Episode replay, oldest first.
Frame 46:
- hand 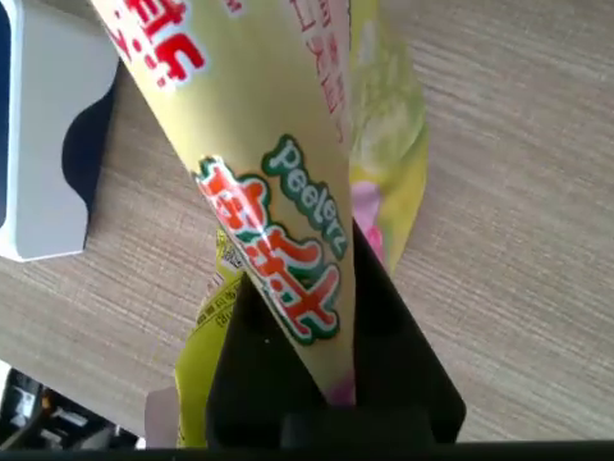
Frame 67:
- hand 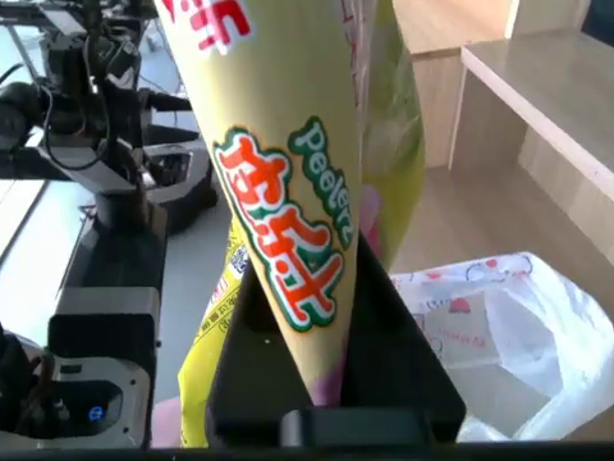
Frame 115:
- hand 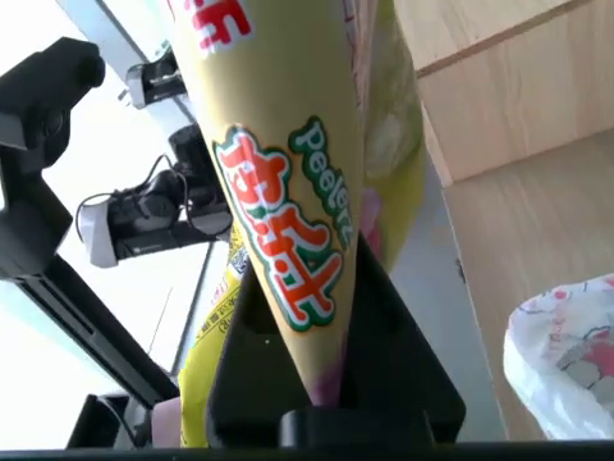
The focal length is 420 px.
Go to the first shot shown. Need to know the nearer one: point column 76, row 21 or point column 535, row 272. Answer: Pretty sure it's point column 76, row 21.
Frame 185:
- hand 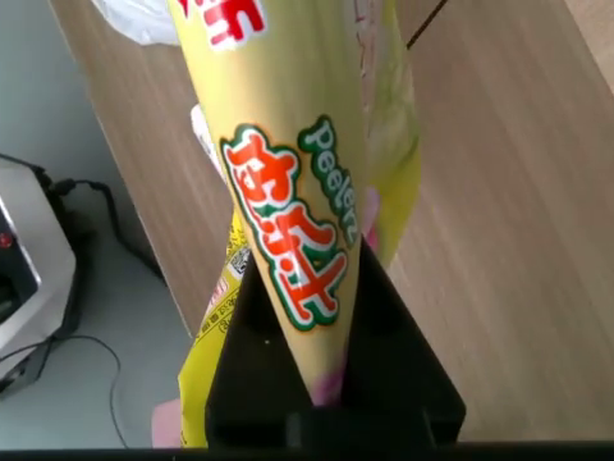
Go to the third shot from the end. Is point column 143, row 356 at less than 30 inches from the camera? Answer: yes
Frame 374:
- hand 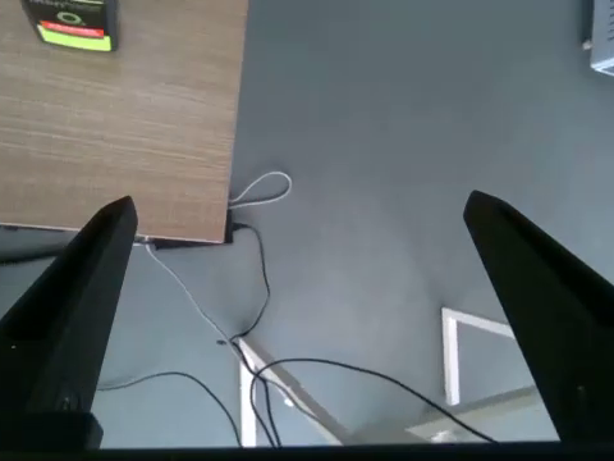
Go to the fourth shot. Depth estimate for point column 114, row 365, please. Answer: Close to 41.8 inches.
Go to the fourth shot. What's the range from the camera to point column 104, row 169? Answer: 43.8 inches or so.
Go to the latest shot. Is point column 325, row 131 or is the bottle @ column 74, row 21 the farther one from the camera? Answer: Point column 325, row 131 sits farther back.
